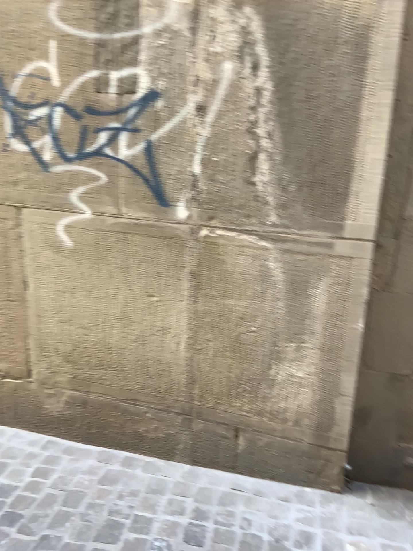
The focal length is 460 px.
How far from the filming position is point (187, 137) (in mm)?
1792

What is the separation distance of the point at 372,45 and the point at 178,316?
1.26 metres

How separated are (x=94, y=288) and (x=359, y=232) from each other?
3.84 ft

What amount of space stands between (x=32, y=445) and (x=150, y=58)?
190 cm

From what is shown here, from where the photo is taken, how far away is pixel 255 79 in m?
1.66

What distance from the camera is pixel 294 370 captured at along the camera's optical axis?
192 cm

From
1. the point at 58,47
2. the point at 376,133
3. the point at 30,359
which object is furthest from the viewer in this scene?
the point at 30,359

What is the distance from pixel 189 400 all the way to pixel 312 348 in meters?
0.63

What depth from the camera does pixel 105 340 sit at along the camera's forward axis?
7.08 ft

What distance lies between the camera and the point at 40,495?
79.1 inches

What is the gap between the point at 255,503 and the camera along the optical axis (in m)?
1.95

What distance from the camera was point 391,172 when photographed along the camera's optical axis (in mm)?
1708

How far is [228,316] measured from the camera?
194cm

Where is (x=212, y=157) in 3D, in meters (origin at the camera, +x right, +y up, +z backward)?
(0.02, 0.45, -1.78)

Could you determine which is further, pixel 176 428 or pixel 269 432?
pixel 176 428

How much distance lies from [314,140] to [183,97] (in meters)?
0.53

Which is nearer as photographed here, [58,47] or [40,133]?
[58,47]

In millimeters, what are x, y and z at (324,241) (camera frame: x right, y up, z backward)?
(447, 125, -1745)

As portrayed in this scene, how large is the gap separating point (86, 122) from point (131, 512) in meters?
1.62

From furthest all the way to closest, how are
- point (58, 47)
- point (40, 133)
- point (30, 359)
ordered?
point (30, 359), point (40, 133), point (58, 47)

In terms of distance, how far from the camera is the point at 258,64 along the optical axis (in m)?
1.65

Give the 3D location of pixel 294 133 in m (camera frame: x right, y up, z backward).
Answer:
(0.32, 0.51, -1.67)

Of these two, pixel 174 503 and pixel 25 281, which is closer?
pixel 174 503
